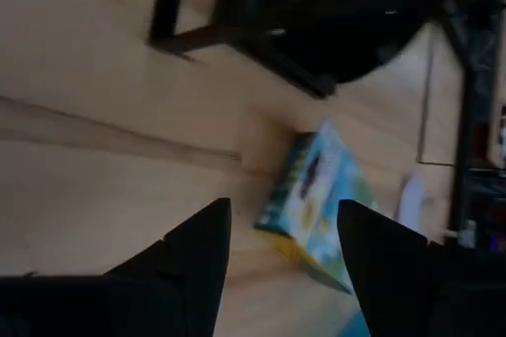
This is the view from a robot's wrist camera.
Prompt: What forward advance puts the fingertips level with the packet near (315,198) in mm?
Response: Around 67 mm

Prompt: Looking at the image, how far left or right of the fingertips is the packet near (315,198) in mm?
Response: 22 mm right

